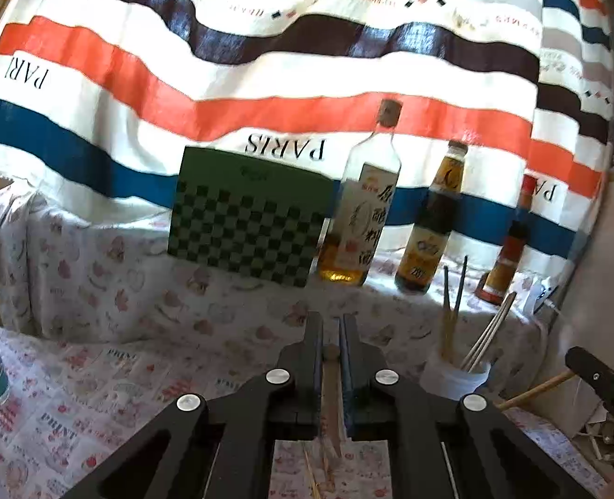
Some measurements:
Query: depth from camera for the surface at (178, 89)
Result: 0.335 meters
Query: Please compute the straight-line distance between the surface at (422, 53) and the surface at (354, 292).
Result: 0.361 meters
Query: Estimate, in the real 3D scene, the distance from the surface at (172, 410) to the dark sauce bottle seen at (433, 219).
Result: 0.411 meters
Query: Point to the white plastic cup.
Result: (457, 381)
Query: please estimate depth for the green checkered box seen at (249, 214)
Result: 0.310 meters
